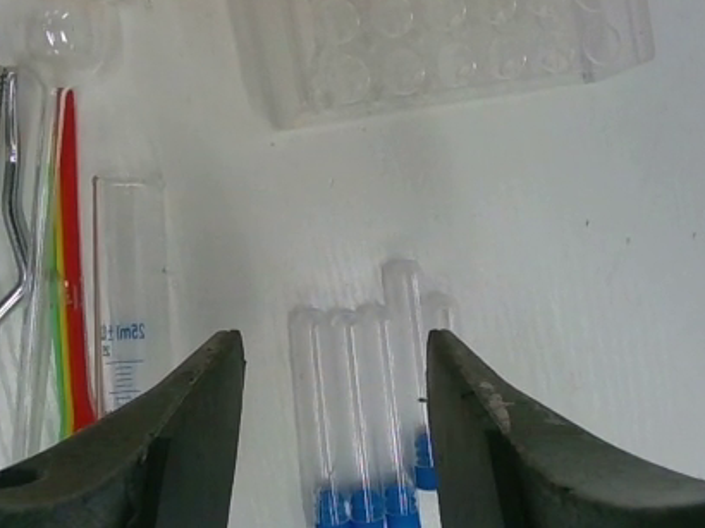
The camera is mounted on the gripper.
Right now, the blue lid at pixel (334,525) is 11.6 cm from the gripper tips.
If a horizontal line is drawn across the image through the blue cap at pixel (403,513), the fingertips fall above it.
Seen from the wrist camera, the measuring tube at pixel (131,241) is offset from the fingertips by 6.8 cm left.
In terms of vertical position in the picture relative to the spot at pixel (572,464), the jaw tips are further up.
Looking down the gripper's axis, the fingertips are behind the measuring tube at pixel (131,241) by 6.9 cm.
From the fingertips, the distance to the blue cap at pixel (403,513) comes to 12.2 cm.
